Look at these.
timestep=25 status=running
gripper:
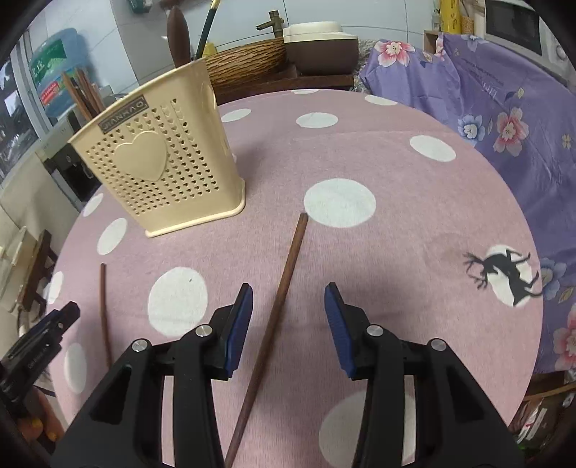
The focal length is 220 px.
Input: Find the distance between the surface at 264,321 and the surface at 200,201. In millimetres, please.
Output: 133
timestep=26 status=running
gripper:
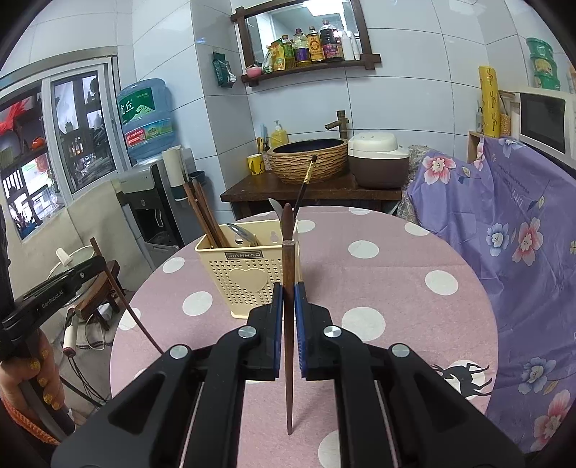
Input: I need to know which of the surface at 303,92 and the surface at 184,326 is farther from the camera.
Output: surface at 303,92
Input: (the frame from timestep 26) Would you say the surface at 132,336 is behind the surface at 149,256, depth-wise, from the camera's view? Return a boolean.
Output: false
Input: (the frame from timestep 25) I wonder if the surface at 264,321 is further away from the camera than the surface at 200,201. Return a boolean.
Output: false
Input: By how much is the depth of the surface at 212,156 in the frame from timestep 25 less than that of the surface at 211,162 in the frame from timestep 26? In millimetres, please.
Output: 838
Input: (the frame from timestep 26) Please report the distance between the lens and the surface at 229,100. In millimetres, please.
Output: 1002
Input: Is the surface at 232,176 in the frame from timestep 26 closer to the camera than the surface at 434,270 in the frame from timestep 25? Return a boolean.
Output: false
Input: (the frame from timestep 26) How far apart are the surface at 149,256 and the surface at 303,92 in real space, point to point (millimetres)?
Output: 1305
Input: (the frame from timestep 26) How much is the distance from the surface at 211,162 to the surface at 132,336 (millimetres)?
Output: 882
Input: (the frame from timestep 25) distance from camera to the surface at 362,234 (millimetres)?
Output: 187
